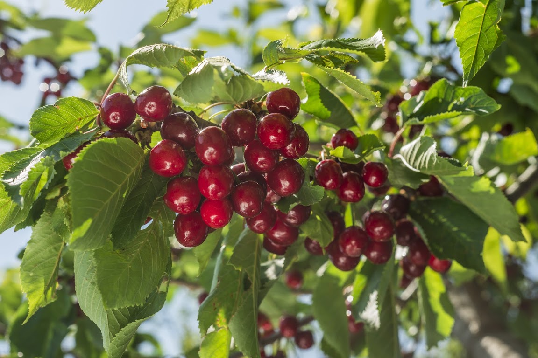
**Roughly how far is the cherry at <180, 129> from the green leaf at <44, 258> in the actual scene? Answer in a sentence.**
They're about 11 centimeters apart.

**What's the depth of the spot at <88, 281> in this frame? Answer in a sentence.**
It's roughly 38 centimeters from the lens.

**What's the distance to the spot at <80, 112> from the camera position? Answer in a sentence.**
I'd say 39 centimeters.

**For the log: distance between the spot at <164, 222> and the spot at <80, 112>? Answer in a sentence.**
The distance is about 8 centimeters.

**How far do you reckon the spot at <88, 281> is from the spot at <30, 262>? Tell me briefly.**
Close to 5 centimeters.

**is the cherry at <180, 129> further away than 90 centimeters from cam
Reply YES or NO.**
NO

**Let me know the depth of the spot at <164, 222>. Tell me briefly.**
Estimated at 39 centimeters.

